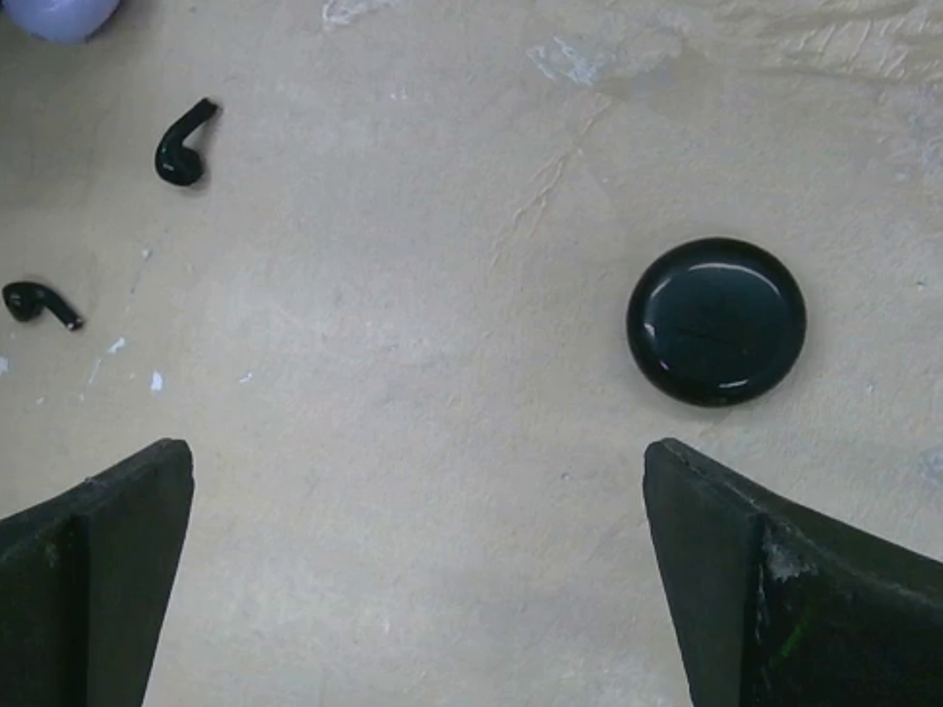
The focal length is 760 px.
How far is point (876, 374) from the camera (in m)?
0.22
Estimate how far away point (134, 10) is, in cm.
28.2
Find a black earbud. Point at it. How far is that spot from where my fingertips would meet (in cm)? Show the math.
Where the fingertips would meet: pixel (417, 456), depth ≈ 15.0 cm
Black earbud: pixel (181, 163), depth ≈ 26.8 cm
Forward = object depth - fingertip depth = 26.8 - 15.0 = 11.8 cm
Right of the fingertips ≈ -8.4 cm
Down from the fingertips ≈ -9.1 cm
Straight-line distance = √(forward² + right² + down²) = √(11.8² + (-8.4)² + (-9.1)²) = 17.1 cm
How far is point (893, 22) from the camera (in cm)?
21.6
